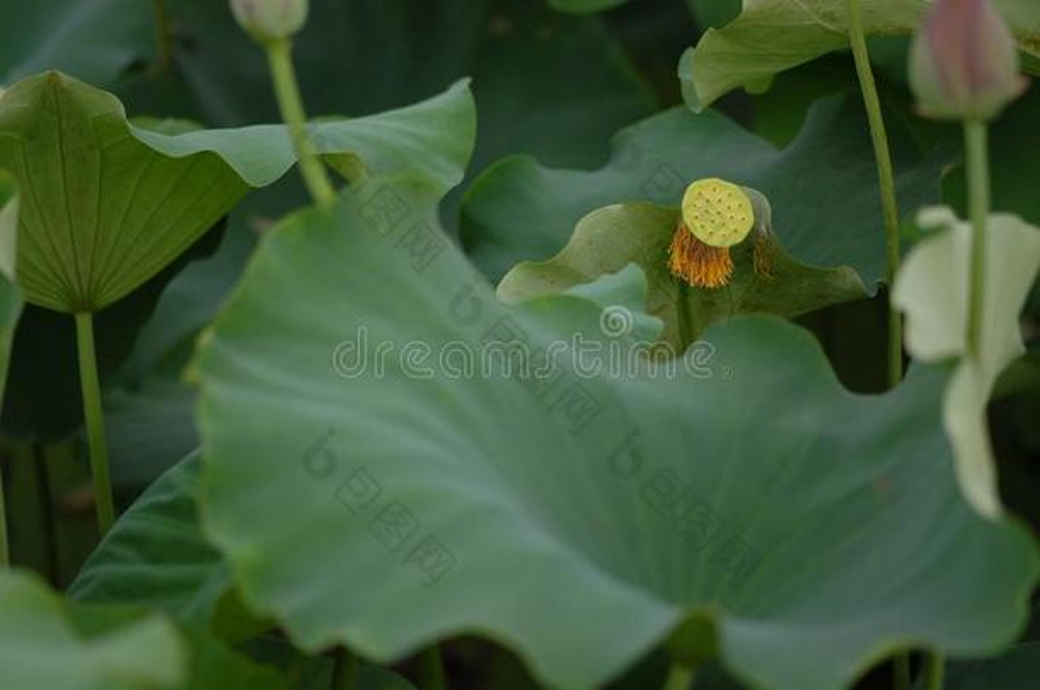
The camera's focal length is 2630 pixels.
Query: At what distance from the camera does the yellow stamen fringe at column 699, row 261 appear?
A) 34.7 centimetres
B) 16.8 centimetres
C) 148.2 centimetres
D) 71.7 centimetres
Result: C) 148.2 centimetres
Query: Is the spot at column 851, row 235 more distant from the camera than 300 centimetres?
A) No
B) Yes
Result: A) No
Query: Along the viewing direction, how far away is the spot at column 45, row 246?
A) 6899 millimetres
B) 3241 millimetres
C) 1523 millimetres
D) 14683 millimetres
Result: C) 1523 millimetres
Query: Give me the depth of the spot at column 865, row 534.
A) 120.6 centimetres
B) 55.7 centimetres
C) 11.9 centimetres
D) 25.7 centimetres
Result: A) 120.6 centimetres
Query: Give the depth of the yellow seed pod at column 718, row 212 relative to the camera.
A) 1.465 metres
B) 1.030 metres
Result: A) 1.465 metres
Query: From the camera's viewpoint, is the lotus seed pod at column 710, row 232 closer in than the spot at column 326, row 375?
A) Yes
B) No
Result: B) No
